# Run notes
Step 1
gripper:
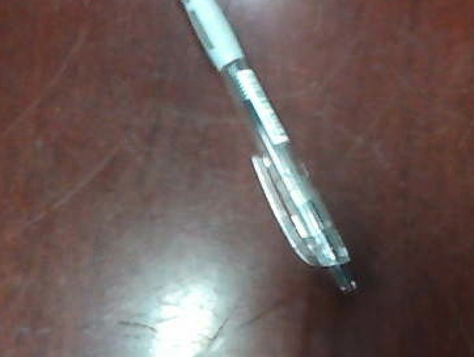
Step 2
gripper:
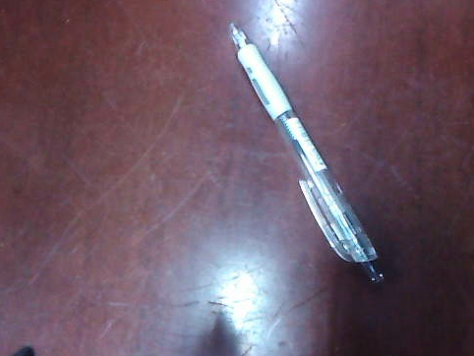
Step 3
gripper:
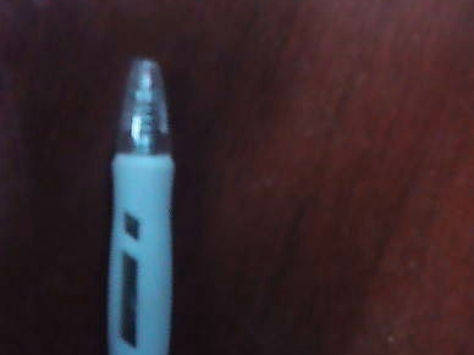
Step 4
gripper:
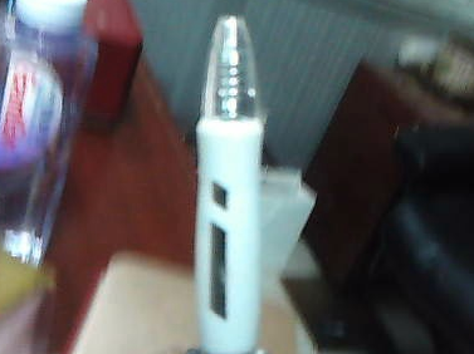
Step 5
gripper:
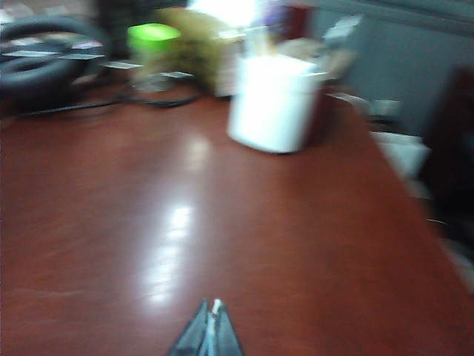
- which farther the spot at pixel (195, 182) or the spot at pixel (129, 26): the spot at pixel (129, 26)
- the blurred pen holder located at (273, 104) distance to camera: 368 millimeters
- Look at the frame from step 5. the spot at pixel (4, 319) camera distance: 201 millimeters
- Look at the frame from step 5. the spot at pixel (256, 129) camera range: 394 millimeters
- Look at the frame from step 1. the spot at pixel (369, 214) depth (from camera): 197 millimeters
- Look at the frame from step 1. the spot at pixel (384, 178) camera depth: 199 millimeters
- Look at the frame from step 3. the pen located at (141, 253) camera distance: 88 millimeters
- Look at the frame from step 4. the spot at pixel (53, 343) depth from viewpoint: 333 millimeters
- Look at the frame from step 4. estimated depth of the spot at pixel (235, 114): 88 millimeters
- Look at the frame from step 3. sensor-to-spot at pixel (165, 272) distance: 91 millimeters
